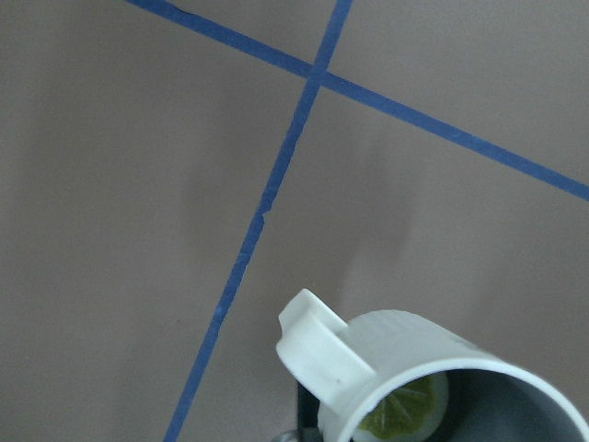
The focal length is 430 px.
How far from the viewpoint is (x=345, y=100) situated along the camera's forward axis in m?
0.294

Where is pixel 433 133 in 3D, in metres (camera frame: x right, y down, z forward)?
(0.099, -0.064, 0.304)

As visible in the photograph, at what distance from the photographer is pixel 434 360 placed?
6.39 inches

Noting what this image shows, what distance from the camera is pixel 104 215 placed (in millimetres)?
300

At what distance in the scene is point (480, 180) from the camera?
0.315m

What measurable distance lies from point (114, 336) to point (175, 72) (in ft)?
0.648

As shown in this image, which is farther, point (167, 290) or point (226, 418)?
point (226, 418)

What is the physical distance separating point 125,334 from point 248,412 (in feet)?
0.382

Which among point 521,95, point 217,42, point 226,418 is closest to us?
point 217,42

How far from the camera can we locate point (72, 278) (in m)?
0.309

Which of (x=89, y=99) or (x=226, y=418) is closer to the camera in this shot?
(x=89, y=99)

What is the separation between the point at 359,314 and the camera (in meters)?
0.334

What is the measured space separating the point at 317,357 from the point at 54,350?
25.6cm

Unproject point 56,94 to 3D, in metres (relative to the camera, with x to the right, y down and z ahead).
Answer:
(-0.156, -0.084, 0.279)

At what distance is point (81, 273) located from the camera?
12.16 inches

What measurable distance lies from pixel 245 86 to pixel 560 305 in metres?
0.300

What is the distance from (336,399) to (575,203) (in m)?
0.274

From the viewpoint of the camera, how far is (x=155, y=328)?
32.3 centimetres

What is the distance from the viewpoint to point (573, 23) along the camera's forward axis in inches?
11.54

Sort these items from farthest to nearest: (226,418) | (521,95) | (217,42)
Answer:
(226,418) > (521,95) > (217,42)

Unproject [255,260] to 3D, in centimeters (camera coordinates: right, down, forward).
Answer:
(-2.9, 2.7, 31.7)

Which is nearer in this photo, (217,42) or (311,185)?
(217,42)
